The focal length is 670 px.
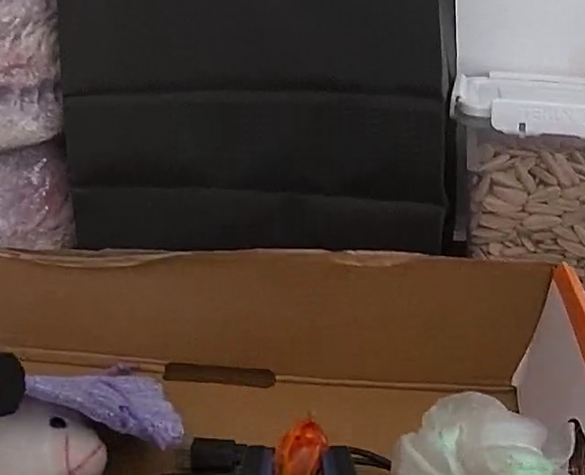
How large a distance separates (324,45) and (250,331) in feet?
0.541

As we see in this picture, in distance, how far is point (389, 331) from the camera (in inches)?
12.11

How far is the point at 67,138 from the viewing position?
441 millimetres

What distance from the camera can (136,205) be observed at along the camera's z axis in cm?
44.3

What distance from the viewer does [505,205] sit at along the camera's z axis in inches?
14.66

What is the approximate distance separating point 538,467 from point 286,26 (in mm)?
281

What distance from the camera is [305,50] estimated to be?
373mm

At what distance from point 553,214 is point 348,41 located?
152 millimetres

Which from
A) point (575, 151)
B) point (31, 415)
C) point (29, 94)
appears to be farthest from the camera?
point (29, 94)

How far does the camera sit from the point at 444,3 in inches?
13.78

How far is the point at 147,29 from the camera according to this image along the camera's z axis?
0.400 meters

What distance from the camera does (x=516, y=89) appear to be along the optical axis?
0.379 m

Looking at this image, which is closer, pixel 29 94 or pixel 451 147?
pixel 451 147

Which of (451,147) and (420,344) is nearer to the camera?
(420,344)

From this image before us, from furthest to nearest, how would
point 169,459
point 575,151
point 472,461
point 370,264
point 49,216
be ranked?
1. point 49,216
2. point 575,151
3. point 370,264
4. point 169,459
5. point 472,461

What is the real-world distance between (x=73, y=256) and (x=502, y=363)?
8.55 inches

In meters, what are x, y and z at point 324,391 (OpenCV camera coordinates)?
(0.015, 0.074, 0.318)

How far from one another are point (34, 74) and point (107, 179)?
3.82 inches

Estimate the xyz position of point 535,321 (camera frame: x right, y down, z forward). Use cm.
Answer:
(11.1, 3.7, 29.0)

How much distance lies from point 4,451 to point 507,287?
21.8 cm

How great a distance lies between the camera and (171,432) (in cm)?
24.1

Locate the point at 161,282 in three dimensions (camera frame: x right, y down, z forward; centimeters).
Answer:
(-6.3, 2.1, 32.1)
